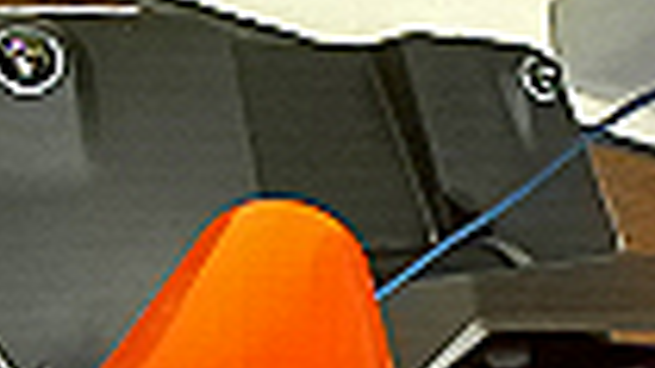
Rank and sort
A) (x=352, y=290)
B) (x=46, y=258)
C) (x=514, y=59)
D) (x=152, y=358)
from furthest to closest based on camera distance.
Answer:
(x=514, y=59) > (x=46, y=258) > (x=352, y=290) > (x=152, y=358)

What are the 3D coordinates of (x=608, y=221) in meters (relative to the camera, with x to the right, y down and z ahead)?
(0.312, 0.043, 0.657)

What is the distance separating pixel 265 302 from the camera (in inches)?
4.61

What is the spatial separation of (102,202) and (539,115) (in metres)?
0.491

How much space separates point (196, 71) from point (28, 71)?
0.440ft

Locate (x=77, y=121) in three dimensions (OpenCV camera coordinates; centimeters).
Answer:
(-19.6, -4.9, 43.3)

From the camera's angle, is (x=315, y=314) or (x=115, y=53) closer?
(x=315, y=314)

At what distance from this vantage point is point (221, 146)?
0.476 metres

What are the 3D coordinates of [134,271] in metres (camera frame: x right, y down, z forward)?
(-0.145, 0.066, 0.411)

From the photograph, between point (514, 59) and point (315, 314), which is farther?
point (514, 59)

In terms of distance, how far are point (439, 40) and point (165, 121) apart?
0.328 m

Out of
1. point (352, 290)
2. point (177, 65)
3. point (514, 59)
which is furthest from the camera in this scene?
point (514, 59)

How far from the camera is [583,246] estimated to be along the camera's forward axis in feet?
2.069

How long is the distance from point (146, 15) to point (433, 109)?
296mm

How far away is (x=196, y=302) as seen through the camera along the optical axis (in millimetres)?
115

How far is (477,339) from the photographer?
0.303 meters

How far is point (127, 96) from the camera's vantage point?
45.8cm

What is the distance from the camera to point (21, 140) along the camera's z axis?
1.343 ft

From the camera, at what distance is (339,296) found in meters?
0.132

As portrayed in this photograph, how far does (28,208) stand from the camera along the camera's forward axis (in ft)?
1.302

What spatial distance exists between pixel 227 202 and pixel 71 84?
154 millimetres

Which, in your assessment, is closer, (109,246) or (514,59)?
(109,246)

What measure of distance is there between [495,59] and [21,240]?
531mm
